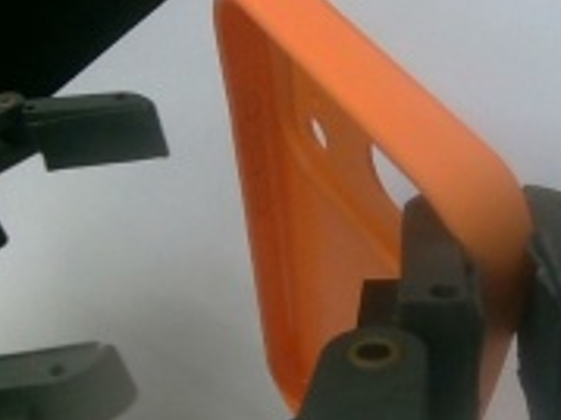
Query: How far off is the orange phone case located at 336,233 from whoever took this picture (centimeters)? (Use "n/a" if it's out of view.)
Result: The estimated depth of the orange phone case located at 336,233 from the camera is 16.3cm.
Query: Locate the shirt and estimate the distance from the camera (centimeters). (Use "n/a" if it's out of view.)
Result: n/a
Query: Does point 443,23 appear deeper in the image than point 51,418? Reply YES or NO.
Result: YES.
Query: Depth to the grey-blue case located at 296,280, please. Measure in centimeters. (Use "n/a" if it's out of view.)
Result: n/a
